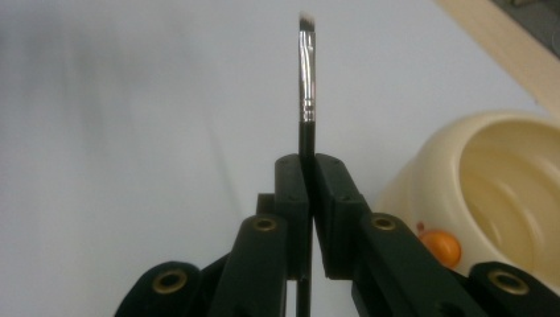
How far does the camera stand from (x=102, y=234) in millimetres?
207

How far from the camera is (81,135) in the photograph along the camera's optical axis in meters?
0.244

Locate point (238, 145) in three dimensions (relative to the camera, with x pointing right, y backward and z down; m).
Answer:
(-0.034, -0.242, -0.010)

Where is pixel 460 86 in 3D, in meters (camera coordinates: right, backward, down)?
(0.175, -0.276, -0.070)

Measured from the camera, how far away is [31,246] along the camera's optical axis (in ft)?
0.665

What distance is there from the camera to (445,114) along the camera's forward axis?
261mm

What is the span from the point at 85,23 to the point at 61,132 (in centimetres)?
13.9

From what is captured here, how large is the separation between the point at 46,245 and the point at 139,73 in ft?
0.540

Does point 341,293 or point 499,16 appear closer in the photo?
point 341,293

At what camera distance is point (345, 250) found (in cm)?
7.5

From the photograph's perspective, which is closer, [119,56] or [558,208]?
[558,208]

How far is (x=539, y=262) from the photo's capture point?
0.560 ft

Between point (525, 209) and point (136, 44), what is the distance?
356mm

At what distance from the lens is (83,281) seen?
7.58 inches

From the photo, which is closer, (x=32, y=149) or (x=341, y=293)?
(x=341, y=293)

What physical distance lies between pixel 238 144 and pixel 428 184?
0.154 meters

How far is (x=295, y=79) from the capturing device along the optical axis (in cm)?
27.6
